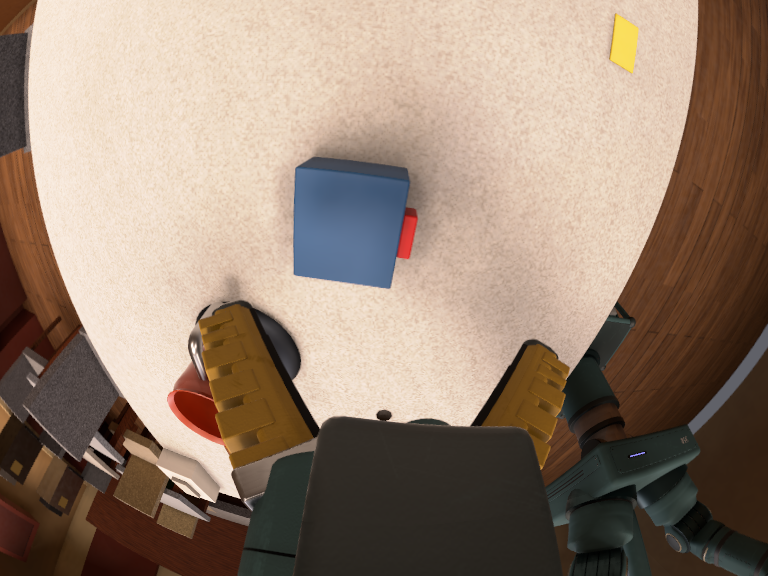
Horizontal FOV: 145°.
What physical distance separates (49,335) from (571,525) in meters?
4.104

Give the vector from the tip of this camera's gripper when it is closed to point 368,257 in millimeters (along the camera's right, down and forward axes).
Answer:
(-15, -52, 128)

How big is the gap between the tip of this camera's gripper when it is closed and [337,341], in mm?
269

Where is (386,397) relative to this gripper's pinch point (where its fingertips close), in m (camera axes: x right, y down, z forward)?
(0.002, 0.143, 0.320)

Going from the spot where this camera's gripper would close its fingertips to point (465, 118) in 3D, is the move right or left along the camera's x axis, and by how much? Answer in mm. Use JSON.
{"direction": "right", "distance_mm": 71}

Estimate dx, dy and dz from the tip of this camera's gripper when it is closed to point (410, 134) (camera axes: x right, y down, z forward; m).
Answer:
(0.022, -0.163, 0.120)

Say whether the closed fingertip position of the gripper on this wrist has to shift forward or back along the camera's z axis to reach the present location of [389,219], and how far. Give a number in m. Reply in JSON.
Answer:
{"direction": "forward", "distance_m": 0.109}

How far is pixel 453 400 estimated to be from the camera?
0.448 m

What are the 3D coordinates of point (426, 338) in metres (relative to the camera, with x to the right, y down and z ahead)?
(0.054, 0.064, 0.377)

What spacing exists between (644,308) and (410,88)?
1.804 metres

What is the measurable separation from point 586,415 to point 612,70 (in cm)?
76.6

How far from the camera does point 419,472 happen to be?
0.032 m

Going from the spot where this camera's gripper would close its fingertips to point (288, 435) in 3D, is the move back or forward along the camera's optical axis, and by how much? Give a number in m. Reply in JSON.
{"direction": "back", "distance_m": 0.057}

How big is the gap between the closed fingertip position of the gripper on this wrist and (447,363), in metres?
0.297

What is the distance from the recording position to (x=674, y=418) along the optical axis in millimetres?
2066

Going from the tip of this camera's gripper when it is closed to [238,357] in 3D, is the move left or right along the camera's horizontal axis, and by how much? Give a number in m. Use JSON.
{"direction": "left", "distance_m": 0.049}

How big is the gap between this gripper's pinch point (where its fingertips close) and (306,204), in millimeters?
153

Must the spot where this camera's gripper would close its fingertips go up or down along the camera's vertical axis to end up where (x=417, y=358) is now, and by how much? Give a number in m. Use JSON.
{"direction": "down", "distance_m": 0.068}

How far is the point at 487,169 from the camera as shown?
26.0cm

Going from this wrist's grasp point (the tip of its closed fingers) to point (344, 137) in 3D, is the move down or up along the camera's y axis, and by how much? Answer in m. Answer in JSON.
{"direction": "up", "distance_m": 0.162}
